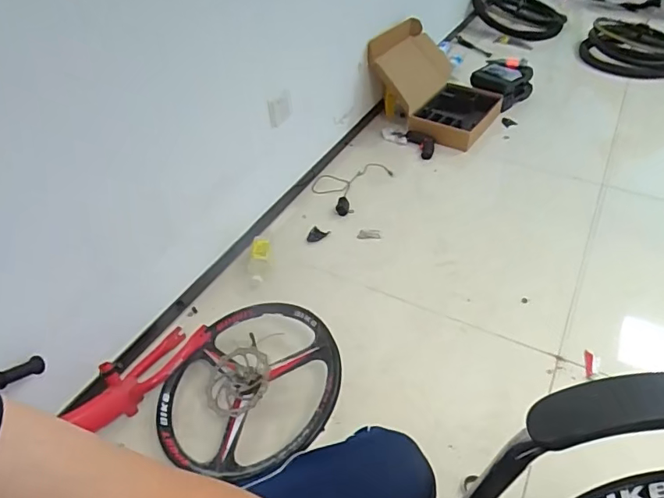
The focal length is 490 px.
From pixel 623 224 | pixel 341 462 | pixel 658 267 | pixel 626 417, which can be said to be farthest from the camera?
pixel 623 224

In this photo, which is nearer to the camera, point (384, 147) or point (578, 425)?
point (578, 425)

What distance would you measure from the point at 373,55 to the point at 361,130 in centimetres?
29.5

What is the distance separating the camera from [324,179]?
68.57 inches

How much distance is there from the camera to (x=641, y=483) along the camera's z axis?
0.410 metres

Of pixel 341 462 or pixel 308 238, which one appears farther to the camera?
pixel 308 238

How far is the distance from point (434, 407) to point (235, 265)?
0.699 metres

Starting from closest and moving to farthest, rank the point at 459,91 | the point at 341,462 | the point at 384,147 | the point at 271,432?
the point at 341,462, the point at 271,432, the point at 384,147, the point at 459,91

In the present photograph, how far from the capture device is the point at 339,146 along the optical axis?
191.6cm

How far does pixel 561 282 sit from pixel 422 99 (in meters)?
1.341

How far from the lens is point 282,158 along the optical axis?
65.66 inches

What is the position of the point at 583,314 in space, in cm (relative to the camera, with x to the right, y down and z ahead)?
(67.9, 17.8, 127.4)

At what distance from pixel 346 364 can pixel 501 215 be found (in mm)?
772

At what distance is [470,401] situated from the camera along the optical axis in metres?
1.019

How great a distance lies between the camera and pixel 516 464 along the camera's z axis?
46.4 centimetres

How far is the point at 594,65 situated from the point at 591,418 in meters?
2.560

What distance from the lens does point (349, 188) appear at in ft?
5.669

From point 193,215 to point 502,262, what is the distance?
0.883 meters

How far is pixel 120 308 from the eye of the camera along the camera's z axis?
1136mm

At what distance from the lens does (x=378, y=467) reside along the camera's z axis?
507 millimetres

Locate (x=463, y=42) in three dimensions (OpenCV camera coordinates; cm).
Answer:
(70.8, -110.8, 256.9)

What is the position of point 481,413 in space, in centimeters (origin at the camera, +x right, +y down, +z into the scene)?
(31.6, 34.6, 100.7)
